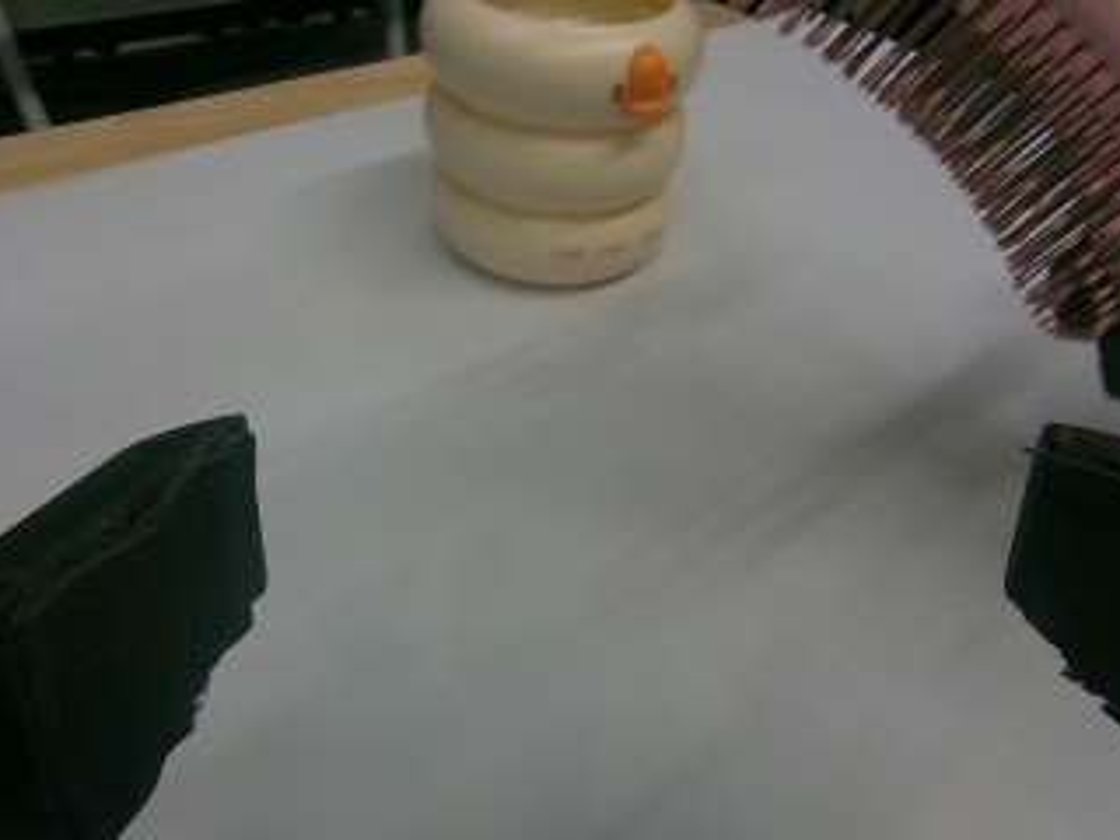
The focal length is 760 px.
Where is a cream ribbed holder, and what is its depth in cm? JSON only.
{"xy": [565, 75], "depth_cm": 24.3}
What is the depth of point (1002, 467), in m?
0.259
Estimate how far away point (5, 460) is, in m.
0.227
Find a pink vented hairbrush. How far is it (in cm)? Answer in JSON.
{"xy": [1055, 96], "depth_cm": 13.0}
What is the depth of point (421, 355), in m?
0.274
